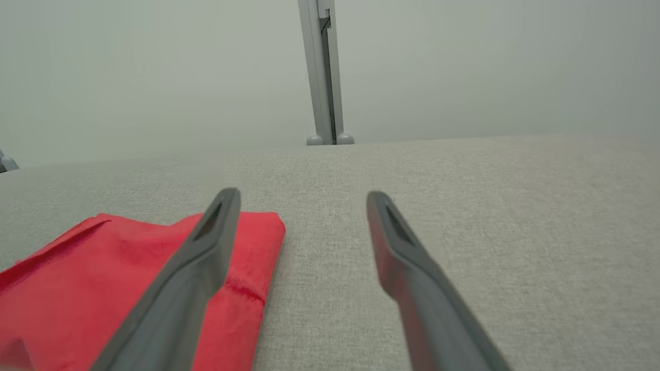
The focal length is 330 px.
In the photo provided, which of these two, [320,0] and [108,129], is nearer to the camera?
[320,0]

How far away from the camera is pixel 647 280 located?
222 mm

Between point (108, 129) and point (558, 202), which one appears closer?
point (558, 202)

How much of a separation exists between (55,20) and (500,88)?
95.9 centimetres

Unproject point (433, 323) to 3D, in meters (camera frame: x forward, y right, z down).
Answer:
(0.067, 0.021, 0.028)

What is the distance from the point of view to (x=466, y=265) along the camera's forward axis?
0.796 ft

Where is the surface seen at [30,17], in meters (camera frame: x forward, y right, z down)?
(0.651, -0.678, -0.382)

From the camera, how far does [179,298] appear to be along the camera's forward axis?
0.066 meters

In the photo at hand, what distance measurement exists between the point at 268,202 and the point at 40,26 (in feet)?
2.564

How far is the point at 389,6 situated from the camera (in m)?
0.583

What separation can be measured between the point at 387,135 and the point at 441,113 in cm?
11.9

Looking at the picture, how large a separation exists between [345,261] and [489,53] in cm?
54.7

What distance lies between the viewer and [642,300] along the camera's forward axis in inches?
8.29

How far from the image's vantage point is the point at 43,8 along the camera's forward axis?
0.638 meters

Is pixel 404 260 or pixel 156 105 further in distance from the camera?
pixel 156 105

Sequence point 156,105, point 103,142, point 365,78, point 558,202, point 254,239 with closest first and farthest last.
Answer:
point 254,239 < point 558,202 < point 365,78 < point 156,105 < point 103,142

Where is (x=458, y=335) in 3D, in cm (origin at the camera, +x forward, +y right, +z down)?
(6.4, 2.5, 2.9)

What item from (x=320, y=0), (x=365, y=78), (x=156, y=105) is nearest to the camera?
(x=320, y=0)

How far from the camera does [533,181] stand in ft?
1.070

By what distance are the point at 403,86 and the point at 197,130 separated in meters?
0.492

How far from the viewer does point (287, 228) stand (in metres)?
0.289

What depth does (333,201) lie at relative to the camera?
0.319m

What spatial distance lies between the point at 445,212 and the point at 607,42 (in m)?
0.549
